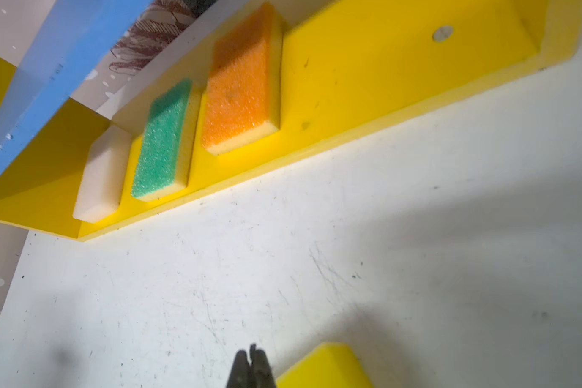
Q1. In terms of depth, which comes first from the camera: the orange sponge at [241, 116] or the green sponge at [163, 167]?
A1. orange sponge

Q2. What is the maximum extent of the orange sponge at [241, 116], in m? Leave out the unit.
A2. 0.11

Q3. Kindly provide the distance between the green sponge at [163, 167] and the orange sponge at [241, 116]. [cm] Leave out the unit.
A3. 10

